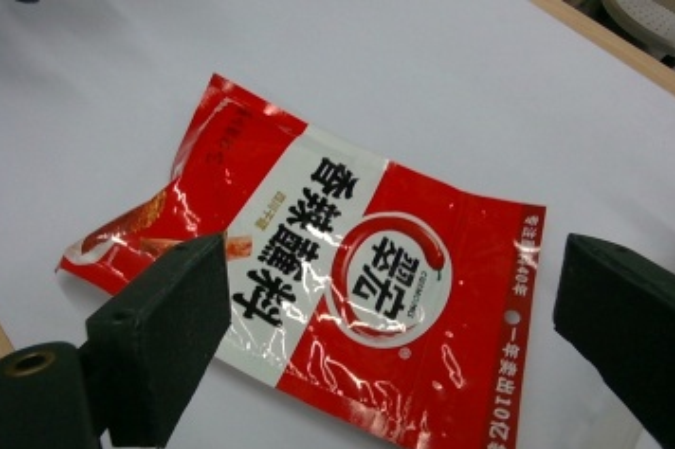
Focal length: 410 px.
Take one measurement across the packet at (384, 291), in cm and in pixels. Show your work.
Physical size ≈ 19.4 cm
Opposite edges: (154, 198), (526, 349)
Size in the image = √((526 − 154)² + (349 − 198)²) = 401 px
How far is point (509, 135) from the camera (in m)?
0.30
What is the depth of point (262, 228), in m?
0.21
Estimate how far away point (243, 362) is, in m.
0.18
